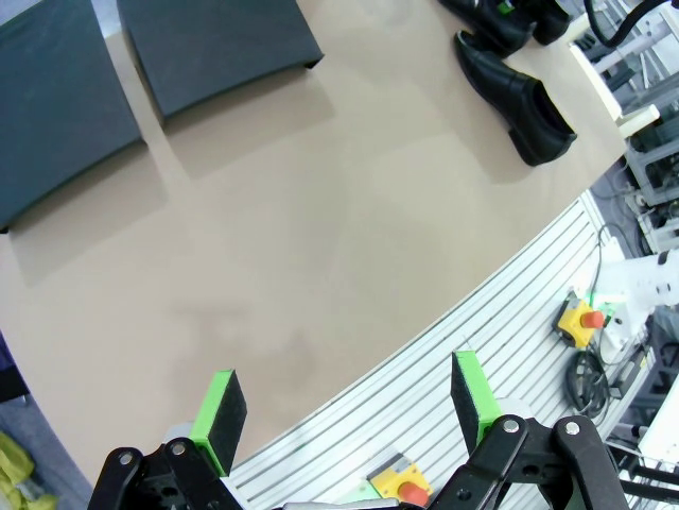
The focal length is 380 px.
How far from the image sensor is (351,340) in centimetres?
46.4

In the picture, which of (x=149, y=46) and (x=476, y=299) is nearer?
(x=149, y=46)

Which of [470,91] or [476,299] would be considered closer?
[470,91]

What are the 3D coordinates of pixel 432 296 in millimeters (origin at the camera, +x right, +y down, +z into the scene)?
(121, 47, 503)

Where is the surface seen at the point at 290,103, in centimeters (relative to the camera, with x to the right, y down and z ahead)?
(-7.0, -21.3, 48.5)

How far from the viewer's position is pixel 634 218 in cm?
200.0

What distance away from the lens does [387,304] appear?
48.4 centimetres

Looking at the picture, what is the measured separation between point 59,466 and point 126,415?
1.128 metres

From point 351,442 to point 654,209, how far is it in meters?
2.611

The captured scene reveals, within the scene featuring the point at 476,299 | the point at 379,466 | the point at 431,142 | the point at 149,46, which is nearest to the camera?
the point at 149,46

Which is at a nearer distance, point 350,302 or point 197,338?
point 197,338

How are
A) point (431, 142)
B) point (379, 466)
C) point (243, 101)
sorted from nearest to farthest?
point (243, 101) < point (431, 142) < point (379, 466)

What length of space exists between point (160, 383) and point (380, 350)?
271mm

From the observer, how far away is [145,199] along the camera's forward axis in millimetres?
417

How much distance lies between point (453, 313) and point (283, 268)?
0.350 meters

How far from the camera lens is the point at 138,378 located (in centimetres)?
38.8

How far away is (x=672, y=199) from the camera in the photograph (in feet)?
5.879

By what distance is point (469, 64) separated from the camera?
1.833ft

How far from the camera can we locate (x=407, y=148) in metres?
0.525

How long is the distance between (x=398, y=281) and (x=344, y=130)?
21.5cm

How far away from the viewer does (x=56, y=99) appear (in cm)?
31.7

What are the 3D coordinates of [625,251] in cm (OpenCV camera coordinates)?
(174.9, -6.5, 191.9)

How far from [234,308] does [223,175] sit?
0.162 metres
